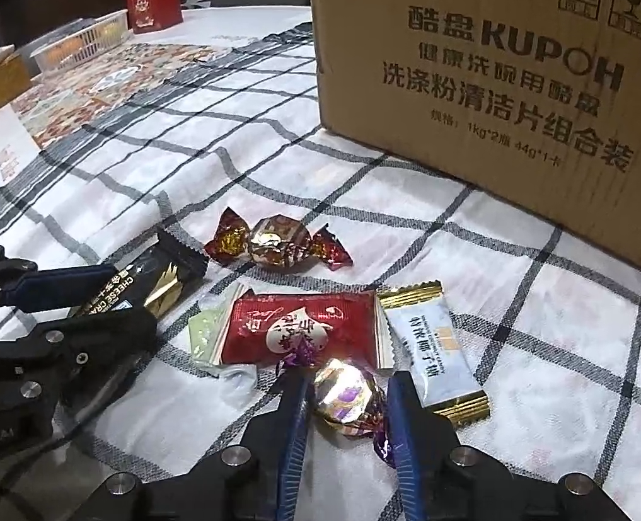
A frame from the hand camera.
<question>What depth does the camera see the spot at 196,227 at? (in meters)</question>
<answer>0.201 meters.</answer>
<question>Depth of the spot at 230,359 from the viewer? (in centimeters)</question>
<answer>13.3 centimeters.</answer>
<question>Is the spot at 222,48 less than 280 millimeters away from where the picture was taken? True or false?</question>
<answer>False.</answer>
